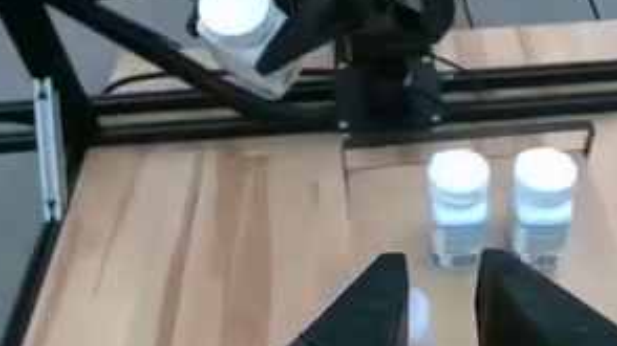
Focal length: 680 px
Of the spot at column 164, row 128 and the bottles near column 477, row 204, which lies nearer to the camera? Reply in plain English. That would be the bottles near column 477, row 204.
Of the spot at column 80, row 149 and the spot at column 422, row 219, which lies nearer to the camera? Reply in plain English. That would be the spot at column 422, row 219.
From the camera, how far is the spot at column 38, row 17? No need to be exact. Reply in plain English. The camera is 71 cm from the spot at column 38, row 17.
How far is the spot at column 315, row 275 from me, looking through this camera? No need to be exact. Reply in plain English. The spot at column 315, row 275 sits about 67 cm away.
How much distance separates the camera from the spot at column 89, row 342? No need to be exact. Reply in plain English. Around 66 cm.
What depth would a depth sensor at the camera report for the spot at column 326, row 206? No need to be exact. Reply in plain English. Roughly 73 cm.
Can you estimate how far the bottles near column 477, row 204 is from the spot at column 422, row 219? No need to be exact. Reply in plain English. Around 26 cm.
